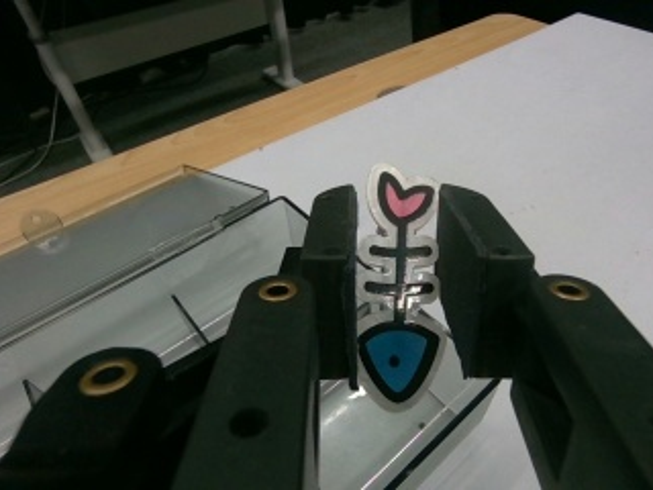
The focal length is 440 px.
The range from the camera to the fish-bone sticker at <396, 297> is ten centimetres.
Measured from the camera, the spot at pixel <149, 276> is nineteen centimetres away.
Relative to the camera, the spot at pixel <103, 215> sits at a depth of twenty-eight centimetres.
